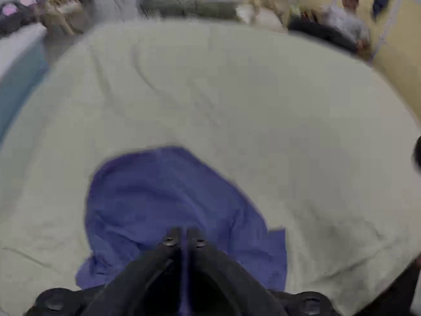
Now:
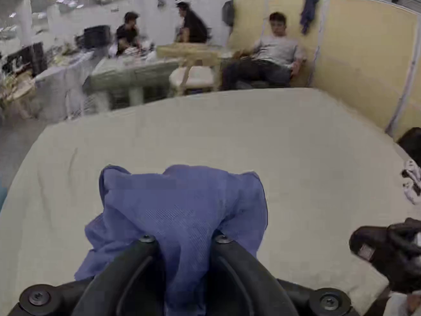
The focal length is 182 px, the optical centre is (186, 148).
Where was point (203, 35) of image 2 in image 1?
out of view
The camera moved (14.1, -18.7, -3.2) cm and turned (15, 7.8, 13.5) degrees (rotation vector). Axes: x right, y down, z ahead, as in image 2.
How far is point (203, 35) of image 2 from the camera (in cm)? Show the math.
Match in image 1: out of view, so can't triangulate
Estimated depth ≈ 267.5 cm
